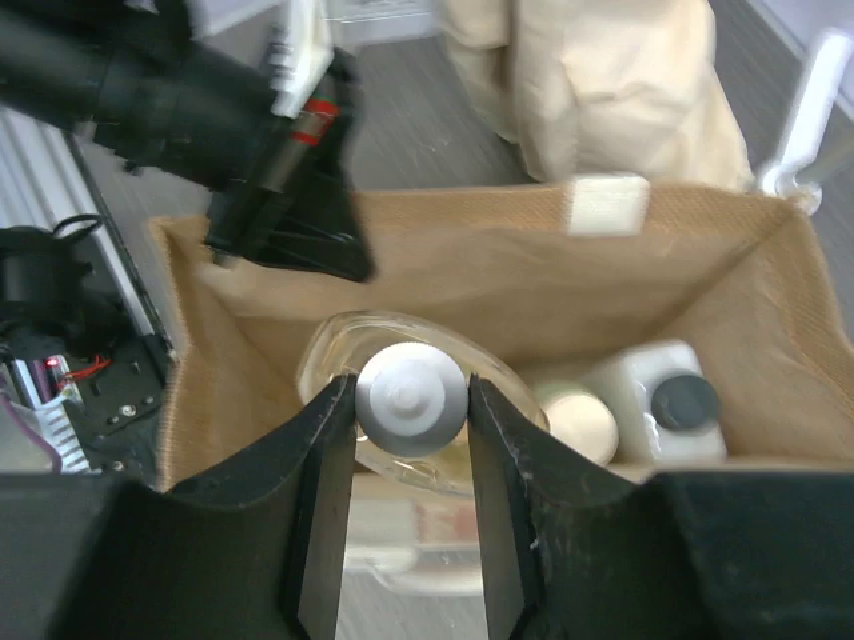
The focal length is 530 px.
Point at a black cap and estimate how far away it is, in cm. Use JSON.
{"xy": [686, 403], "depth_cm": 29.5}
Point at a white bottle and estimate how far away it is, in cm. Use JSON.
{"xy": [654, 387], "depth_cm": 30.9}
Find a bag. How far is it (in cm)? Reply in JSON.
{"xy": [597, 86], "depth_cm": 33.8}
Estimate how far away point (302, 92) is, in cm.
20.4
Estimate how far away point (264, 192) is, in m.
0.230
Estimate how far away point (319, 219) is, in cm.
26.2
